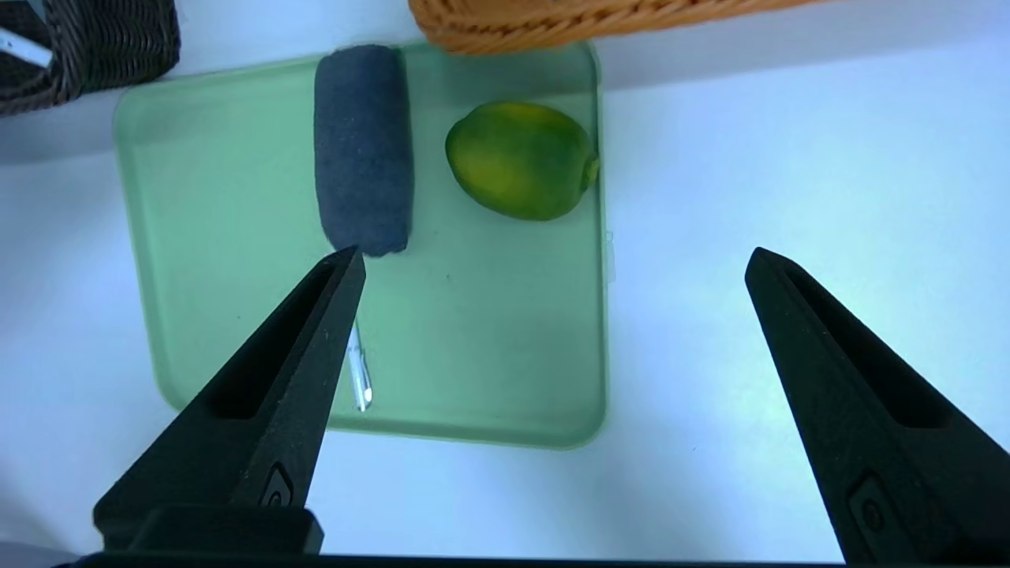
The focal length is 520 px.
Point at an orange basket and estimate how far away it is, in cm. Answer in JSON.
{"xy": [475, 26], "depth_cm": 24.5}
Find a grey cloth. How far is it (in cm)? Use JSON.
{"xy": [363, 103], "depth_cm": 29.9}
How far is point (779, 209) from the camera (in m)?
0.303
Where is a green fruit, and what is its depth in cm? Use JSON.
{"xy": [524, 162], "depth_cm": 26.4}
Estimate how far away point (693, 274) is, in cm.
32.0
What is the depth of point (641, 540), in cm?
34.8
